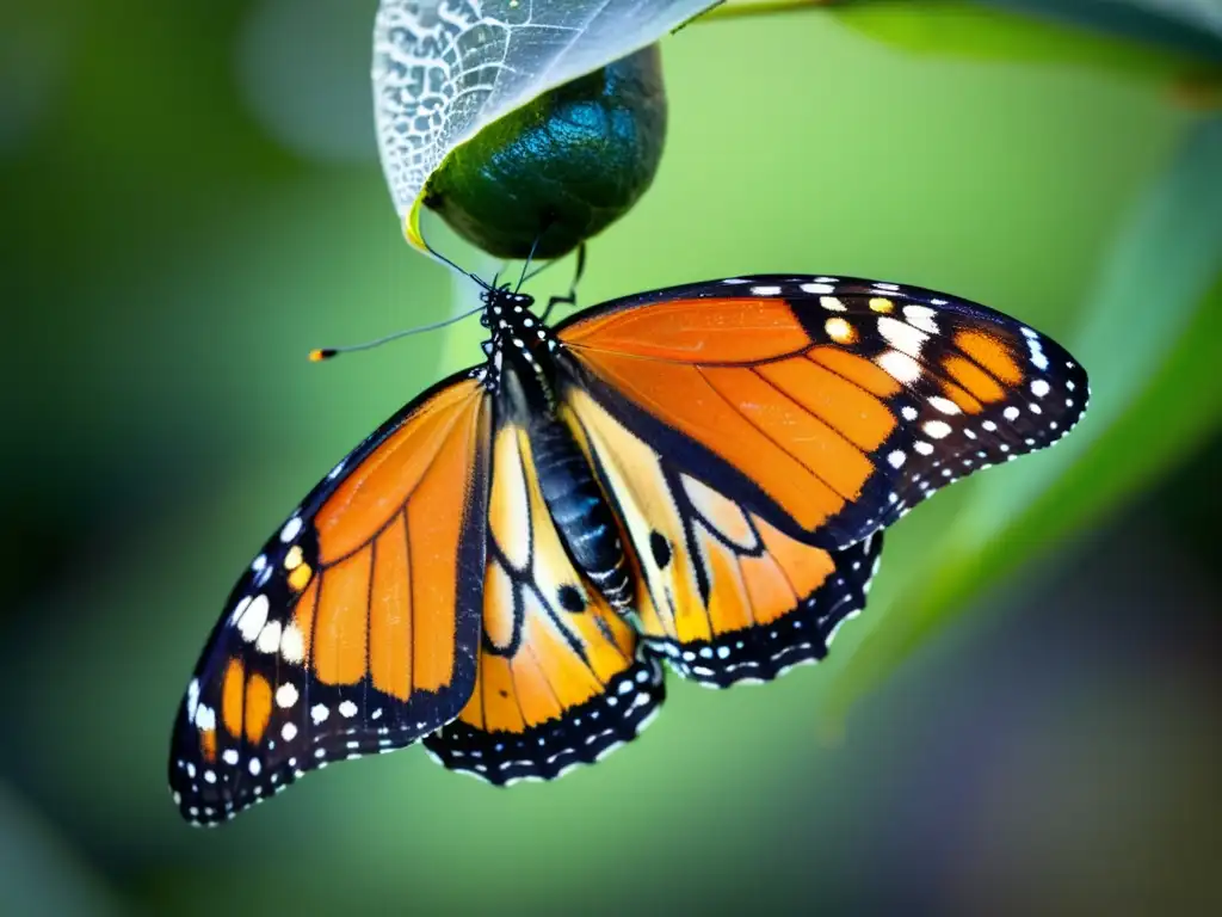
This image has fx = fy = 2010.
From the lens, the monarch butterfly @ 602,525 is about 188 mm away.
The photo places pixel 582,672 at a depth of 196 mm.
The direct distance between the monarch butterfly @ 602,525 and pixel 1213,284 works out to 59 mm.
Relative to the camera, pixel 412,459 sits at a depth of 188 mm.
Judging by eye, pixel 870,472 is 177 mm from the camera.
Pixel 1213,284 is at a depth of 167 mm.
The segment joining pixel 870,472 and pixel 582,672 has a length of 37 mm.
